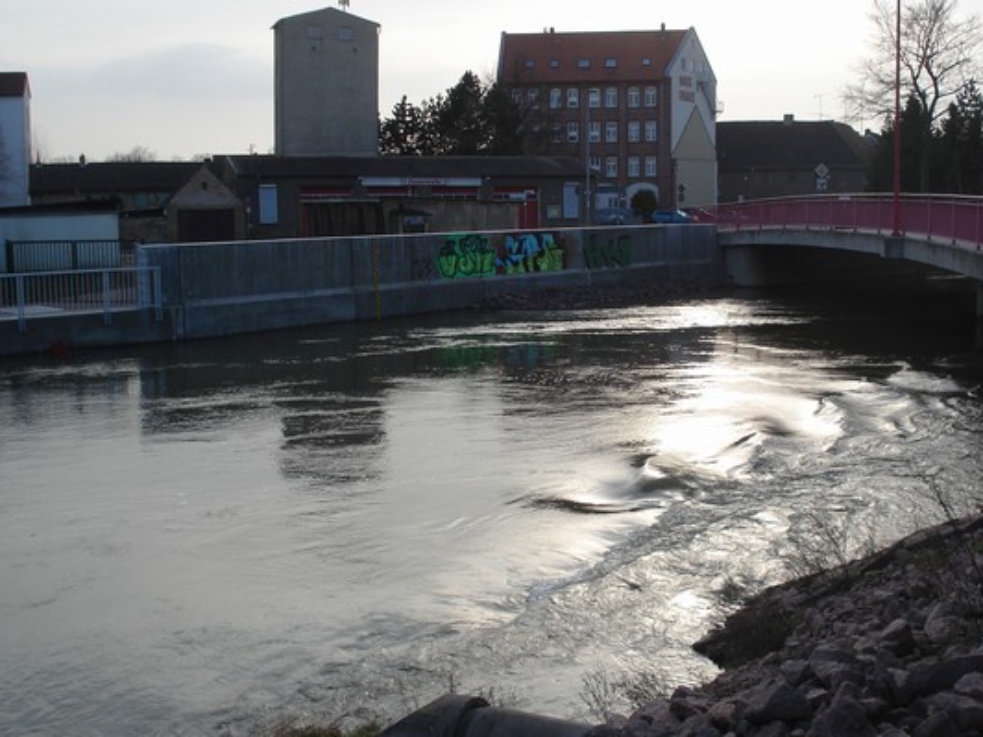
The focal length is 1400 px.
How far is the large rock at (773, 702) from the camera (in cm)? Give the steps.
Endpoints: (743, 712), (811, 707)
Real size ≈ 33.1 cm
Apparent size = √((811 − 743)² + (712 − 707)²) = 68 px
Distance from the camera = focal length × real size ÷ apparent size = 1400 × 33.1 ÷ 68 = 681.5 cm
